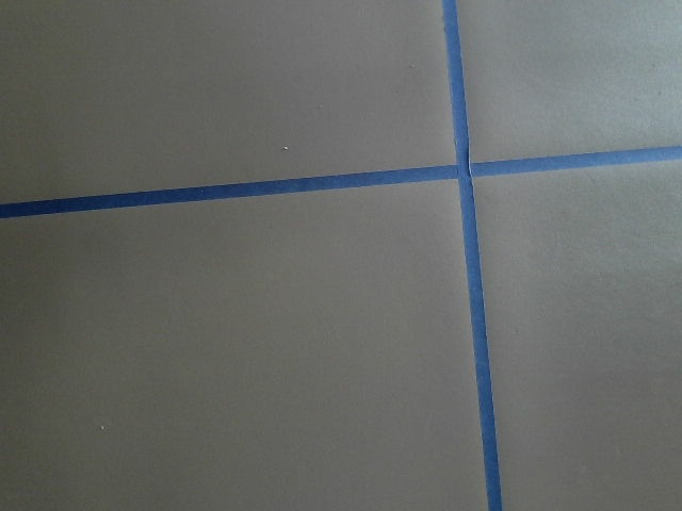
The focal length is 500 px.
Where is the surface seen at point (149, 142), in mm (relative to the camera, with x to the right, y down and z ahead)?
(-139, -89, 365)

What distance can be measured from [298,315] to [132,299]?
12.1 cm

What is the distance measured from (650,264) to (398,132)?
0.683 ft

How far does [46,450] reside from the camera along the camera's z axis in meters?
0.361

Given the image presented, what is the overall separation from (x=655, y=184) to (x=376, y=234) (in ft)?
0.682

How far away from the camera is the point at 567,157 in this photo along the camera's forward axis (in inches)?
14.45

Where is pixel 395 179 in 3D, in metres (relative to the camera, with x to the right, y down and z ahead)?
(0.040, -0.062, 0.366)

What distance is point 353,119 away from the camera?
0.366m

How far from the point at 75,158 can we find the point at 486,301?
1.038 feet

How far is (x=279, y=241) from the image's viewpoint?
36.5 cm

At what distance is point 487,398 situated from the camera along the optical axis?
364mm

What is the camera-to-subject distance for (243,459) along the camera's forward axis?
362 mm

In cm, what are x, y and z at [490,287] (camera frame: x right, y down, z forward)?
(10.9, 1.7, 36.5)

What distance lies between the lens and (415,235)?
14.39 inches

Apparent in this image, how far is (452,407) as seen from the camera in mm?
364

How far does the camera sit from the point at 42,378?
0.362 metres

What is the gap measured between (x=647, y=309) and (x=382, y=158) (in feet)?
0.731

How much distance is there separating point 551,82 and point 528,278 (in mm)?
145
